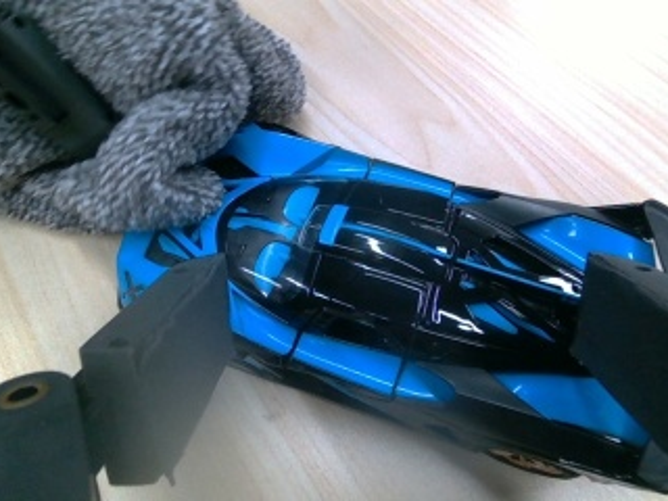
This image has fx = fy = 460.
The distance from the camera to the cloth at pixel (138, 94) is 11.1 centimetres.
A straight line from pixel (485, 445) to pixel (17, 86) would be 13.7 centimetres long.
Pixel (261, 299) lies at a distance from the cloth at pixel (138, 94) of about 5.7 centimetres.
Depth comparison of pixel (547, 61) and pixel (17, 86): the farther is pixel (547, 61).
Pixel (485, 445) has a depth from the camera of 9.7 centimetres.
Between pixel (176, 65) and pixel (195, 328), the one closer to the camera is pixel (195, 328).
The Euclidean distance from pixel (547, 61) to pixel (176, 65) measures 15.3 centimetres.
